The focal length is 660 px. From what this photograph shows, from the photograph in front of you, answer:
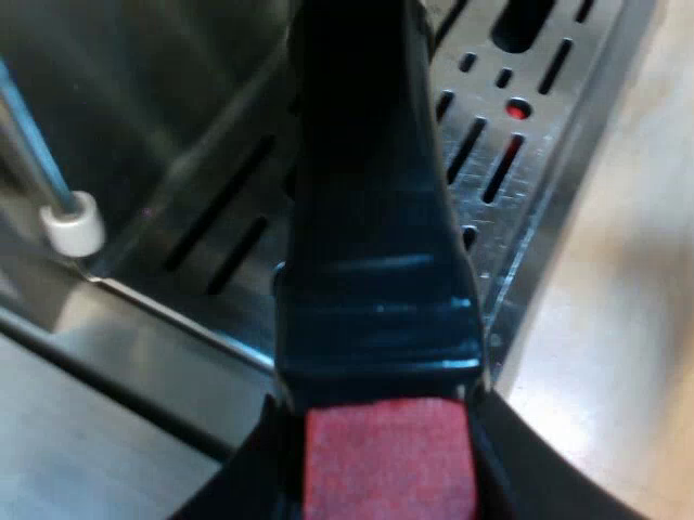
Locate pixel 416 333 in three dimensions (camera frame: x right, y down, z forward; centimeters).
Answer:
(0.7, 0.7, 7.8)

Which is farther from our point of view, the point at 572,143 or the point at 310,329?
the point at 572,143

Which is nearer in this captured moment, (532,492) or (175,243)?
(532,492)

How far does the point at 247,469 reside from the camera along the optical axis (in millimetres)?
84

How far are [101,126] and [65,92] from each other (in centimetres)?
1.8

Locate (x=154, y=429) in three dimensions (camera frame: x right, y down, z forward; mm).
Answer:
(-57, 43, 187)

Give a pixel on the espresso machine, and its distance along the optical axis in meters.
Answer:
(141, 98), 0.188 meters

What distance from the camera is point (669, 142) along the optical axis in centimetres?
33.5

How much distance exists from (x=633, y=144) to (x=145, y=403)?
26.5 centimetres

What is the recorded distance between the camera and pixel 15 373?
0.191 meters

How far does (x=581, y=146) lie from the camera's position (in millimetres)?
255

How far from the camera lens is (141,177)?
20.5 centimetres

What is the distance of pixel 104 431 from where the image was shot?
0.608ft

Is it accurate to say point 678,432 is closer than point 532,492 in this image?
No

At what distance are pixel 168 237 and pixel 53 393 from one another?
0.057 meters

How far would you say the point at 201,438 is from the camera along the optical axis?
18.8 cm

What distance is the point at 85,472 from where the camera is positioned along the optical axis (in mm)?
179

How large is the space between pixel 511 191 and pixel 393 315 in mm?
170
